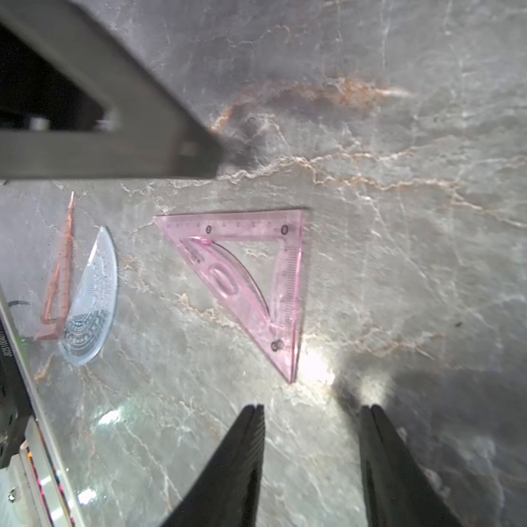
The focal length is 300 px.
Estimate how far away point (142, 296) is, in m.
0.19
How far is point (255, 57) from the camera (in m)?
0.15
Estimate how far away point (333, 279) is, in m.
0.12
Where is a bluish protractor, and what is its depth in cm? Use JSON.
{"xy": [93, 301], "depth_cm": 22.2}
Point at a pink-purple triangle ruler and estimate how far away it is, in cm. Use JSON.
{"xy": [276, 274], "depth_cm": 13.4}
